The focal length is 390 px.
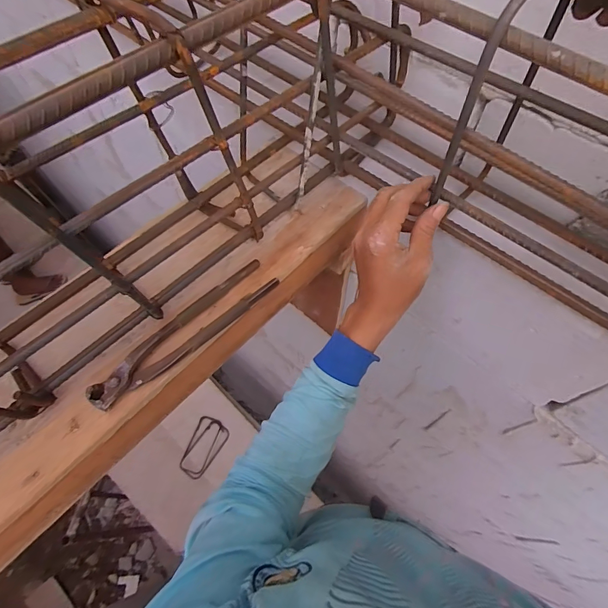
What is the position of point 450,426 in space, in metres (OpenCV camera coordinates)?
(0.306, 0.255, 0.810)

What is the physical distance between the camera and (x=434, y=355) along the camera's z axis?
0.667 m

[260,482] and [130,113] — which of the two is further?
[260,482]

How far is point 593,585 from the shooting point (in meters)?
0.876

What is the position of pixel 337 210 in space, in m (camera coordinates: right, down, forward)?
(0.043, -0.120, 0.497)

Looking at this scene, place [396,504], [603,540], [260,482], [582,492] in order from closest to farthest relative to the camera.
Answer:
[260,482]
[582,492]
[603,540]
[396,504]

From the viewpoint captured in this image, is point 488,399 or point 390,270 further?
point 488,399

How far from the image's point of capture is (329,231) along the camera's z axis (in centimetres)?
48.3

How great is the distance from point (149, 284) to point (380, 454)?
1.269 meters

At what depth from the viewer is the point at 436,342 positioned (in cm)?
63.3

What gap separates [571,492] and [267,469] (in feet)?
1.830

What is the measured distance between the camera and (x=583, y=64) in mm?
230

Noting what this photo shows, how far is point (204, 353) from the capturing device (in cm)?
42.5

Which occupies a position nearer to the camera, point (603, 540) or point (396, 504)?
point (603, 540)

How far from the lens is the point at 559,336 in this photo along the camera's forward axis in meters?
0.436

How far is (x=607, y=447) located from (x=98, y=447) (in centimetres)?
60.7

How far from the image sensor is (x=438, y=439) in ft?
3.008

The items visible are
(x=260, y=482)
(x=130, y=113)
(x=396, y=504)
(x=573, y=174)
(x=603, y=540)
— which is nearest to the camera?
(x=130, y=113)

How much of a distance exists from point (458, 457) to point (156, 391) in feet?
2.464

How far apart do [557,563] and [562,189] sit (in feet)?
3.312

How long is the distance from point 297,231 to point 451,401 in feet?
1.522

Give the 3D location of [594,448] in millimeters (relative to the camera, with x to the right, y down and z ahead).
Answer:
(393, 195, 525)

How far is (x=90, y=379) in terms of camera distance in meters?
0.395
